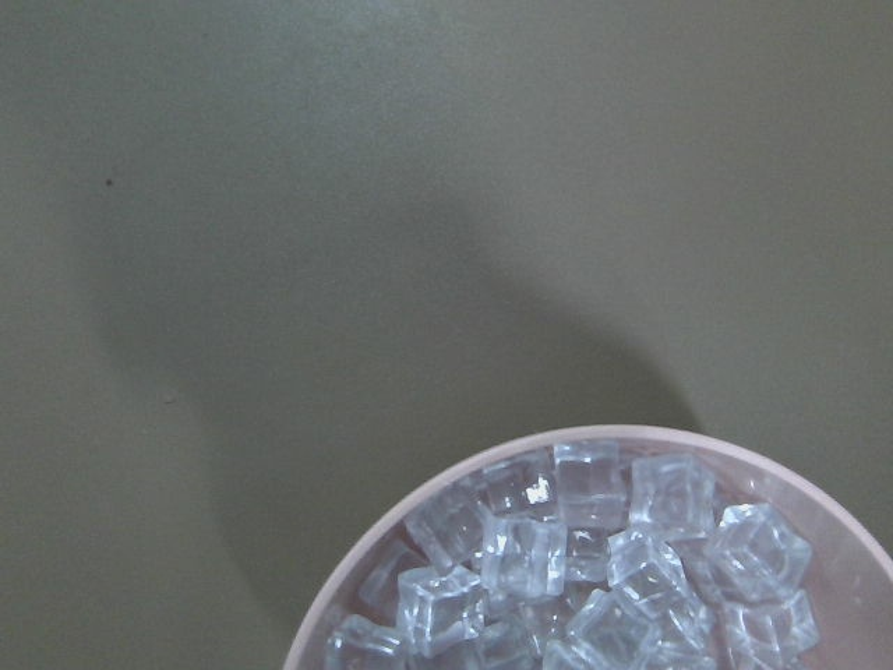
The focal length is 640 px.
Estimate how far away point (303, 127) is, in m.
0.27
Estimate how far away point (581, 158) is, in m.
0.28
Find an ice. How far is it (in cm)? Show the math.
Pixel: (441, 607)
Opposite edges: (398, 611), (483, 611)
Span in pixels = 483 - 398 = 85 px
Real span ≈ 2.9 cm
Depth = focal length × real span / span in pixels = 640 × 2.9 / 85 = 21.8 cm
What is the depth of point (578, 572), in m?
0.22
